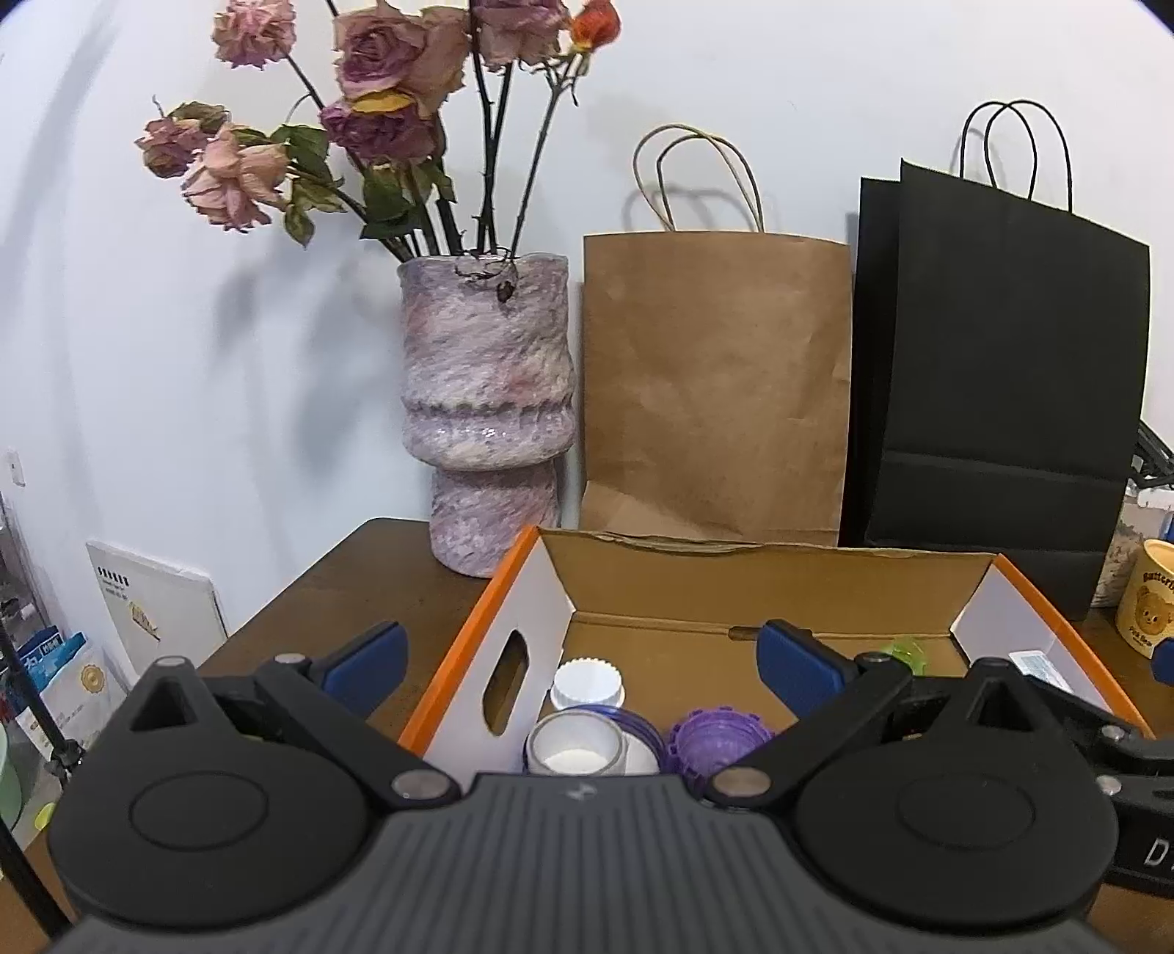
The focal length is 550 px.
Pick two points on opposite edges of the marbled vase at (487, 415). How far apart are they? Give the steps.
Physical span ≈ 12.3 cm
Edge pixels: (405, 418), (573, 413)
Apparent span = √((573 - 405)² + (418 - 413)²) = 168 px
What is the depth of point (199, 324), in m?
0.52
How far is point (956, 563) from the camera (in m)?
0.31
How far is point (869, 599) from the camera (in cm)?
32.7
